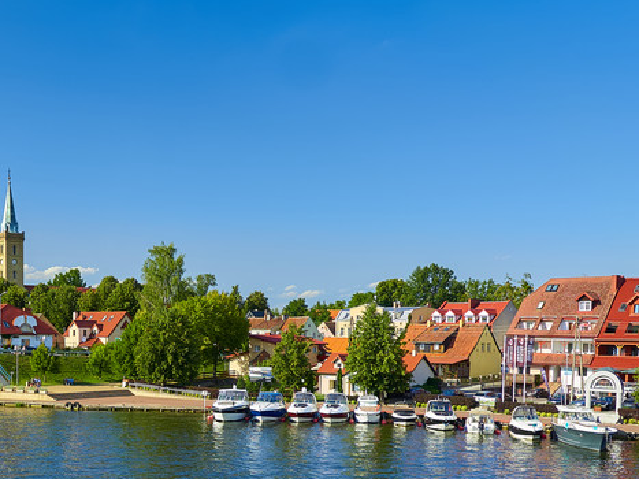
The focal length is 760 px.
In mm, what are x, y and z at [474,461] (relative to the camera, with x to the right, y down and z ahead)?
(12017, 18170, 63018)

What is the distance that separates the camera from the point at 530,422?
77.2 meters

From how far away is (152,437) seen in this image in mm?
71258

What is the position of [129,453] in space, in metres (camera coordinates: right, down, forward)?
(-16.35, 18.46, 62.31)

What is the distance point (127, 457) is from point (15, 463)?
356 inches

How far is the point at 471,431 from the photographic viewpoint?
77.8m

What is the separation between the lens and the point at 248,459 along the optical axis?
203ft

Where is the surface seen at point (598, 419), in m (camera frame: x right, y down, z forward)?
(25.50, 17.20, 75.20)

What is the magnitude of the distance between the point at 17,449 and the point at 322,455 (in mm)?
26397

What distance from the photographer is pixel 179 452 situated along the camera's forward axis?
64.1 metres

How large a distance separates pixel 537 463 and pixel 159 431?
116ft

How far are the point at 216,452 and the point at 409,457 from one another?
641 inches

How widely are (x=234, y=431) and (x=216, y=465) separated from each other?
750 inches

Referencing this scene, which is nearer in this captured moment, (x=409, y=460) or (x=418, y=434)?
(x=409, y=460)

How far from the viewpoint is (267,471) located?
57044 millimetres

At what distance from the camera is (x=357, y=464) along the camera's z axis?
6065cm

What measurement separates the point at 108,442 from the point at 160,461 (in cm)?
1024

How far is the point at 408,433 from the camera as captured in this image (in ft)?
257

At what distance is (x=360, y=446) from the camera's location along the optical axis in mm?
69284
